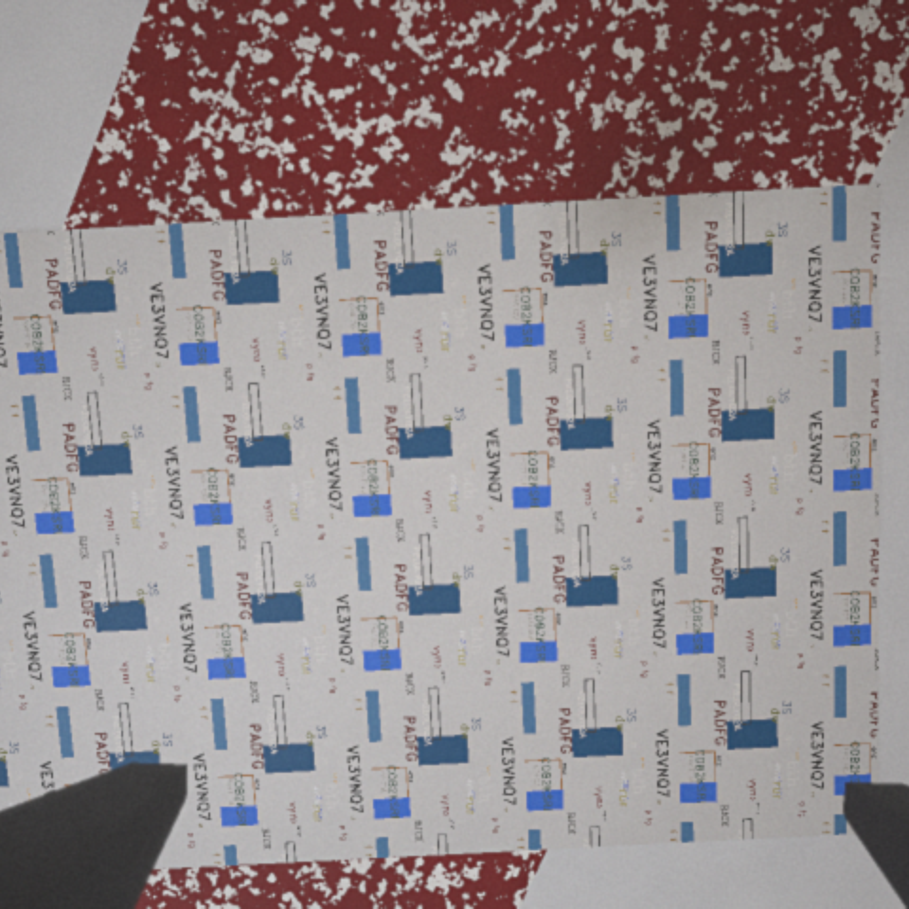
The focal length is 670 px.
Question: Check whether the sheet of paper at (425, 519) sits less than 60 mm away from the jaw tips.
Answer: No.

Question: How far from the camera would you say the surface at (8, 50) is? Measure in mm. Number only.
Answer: 201

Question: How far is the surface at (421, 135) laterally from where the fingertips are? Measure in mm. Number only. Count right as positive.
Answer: -17

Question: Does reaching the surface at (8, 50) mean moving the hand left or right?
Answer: left

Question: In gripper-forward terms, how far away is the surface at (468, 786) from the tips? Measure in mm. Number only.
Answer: 127

